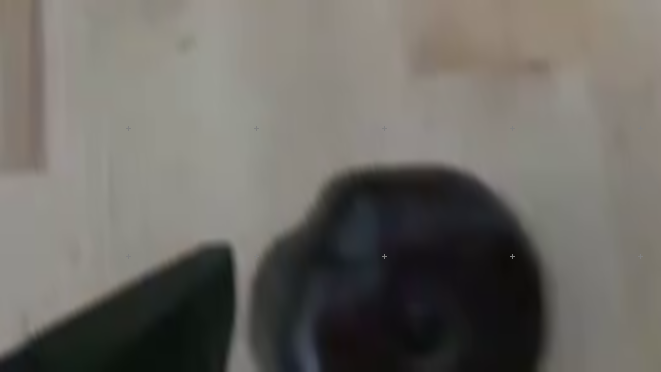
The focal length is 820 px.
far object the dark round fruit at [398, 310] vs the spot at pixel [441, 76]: the spot at pixel [441, 76]
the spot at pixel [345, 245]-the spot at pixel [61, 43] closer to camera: the spot at pixel [345, 245]
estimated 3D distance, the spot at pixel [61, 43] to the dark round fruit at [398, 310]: 11.4 centimetres
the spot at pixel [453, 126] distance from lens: 19.4 centimetres
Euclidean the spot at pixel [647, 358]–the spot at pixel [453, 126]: 6.9 centimetres
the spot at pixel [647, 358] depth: 18.3 centimetres
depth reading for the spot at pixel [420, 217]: 14.5 centimetres
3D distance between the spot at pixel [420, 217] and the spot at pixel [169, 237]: 7.2 centimetres
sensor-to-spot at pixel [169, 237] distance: 19.3 centimetres
